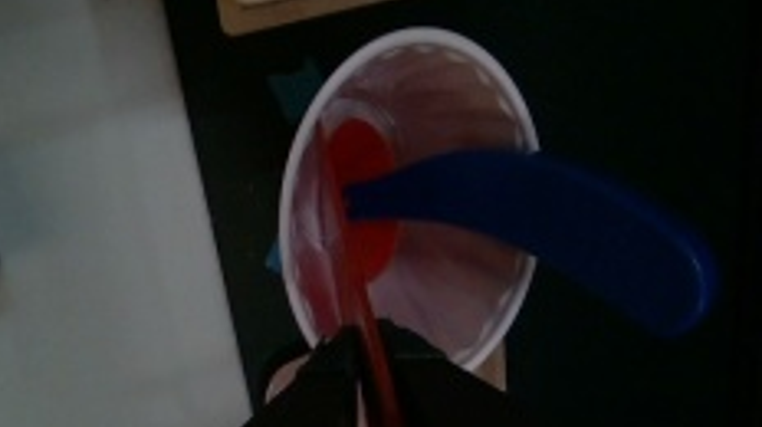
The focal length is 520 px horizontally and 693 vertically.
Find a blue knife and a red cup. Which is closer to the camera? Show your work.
Blue knife: pixel (563, 238), depth ≈ 18.2 cm
Red cup: pixel (415, 146), depth ≈ 25.7 cm
Depths: 18.2 < 25.7
Answer: blue knife
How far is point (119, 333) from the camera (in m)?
0.28
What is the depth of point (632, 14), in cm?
32.1
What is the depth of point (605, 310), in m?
0.37
